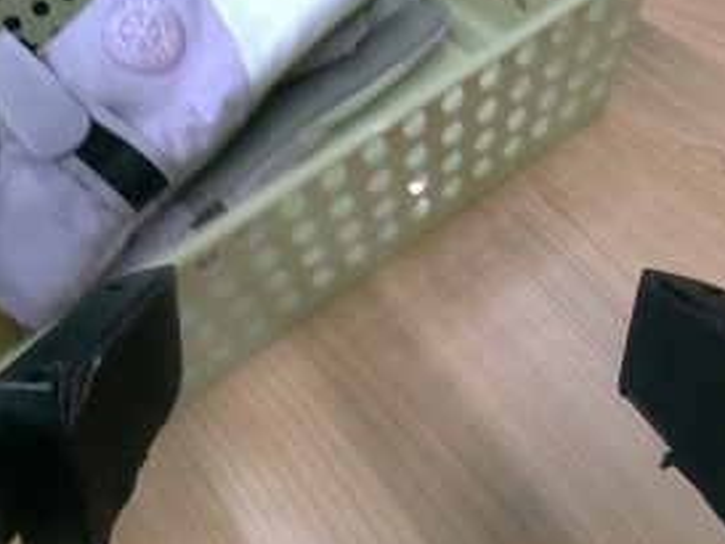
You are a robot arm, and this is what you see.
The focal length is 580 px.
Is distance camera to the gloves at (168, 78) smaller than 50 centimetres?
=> Yes.
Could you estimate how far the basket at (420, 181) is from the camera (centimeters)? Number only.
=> 20.3
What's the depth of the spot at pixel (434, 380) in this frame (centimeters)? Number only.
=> 20.7
